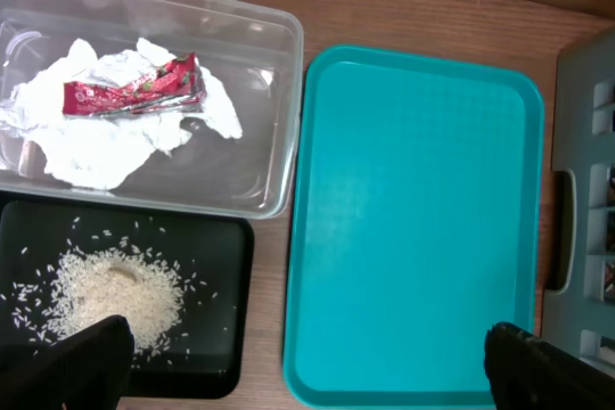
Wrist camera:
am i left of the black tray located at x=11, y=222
no
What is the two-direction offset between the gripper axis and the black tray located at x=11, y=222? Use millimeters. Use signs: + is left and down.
[309, 109]
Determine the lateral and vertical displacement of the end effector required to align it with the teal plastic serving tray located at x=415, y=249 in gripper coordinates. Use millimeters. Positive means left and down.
[-124, 171]
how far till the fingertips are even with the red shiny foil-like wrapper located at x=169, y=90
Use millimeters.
305
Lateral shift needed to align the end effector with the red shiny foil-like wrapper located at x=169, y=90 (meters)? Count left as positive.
0.141
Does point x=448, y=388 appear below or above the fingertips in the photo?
below
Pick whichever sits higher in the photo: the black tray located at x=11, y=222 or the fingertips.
the black tray located at x=11, y=222
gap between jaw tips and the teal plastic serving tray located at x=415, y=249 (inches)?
14.7
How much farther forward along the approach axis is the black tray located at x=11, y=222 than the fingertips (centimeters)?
25.9
